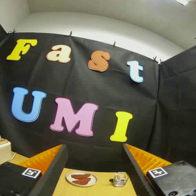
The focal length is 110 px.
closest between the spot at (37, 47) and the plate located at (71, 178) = The plate located at (71, 178)
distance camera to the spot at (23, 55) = 86 centimeters
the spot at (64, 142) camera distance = 77 centimeters
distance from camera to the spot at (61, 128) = 79 centimeters
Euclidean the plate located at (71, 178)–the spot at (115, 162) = 42 centimeters
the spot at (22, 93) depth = 79 centimeters
